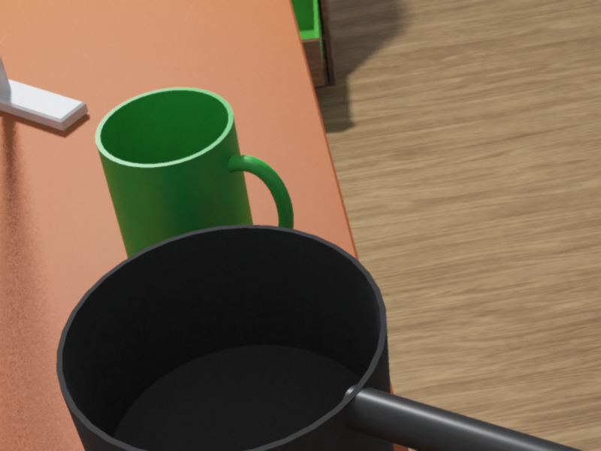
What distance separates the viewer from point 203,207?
701 millimetres

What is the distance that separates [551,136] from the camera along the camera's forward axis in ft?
7.779

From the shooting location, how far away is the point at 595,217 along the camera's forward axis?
2.157 meters

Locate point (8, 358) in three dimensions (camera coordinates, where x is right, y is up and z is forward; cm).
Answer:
(-18.5, -8.4, 72.8)

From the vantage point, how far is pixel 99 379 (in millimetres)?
642

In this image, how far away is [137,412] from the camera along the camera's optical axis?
675 millimetres

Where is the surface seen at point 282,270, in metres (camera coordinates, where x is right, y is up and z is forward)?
(-0.011, -0.026, 0.665)

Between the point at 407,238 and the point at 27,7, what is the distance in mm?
1188

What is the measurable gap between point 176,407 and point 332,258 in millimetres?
132

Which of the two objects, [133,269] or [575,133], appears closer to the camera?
[133,269]

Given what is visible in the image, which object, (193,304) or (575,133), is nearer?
(193,304)

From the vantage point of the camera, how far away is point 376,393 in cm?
54.1

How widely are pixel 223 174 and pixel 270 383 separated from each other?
0.130 meters

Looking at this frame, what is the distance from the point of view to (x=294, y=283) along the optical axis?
667mm

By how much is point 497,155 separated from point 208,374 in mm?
1728

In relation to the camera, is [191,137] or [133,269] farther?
[191,137]

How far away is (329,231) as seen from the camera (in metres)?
0.790

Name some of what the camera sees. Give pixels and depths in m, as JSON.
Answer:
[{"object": "mug", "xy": [183, 183], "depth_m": 0.684}]
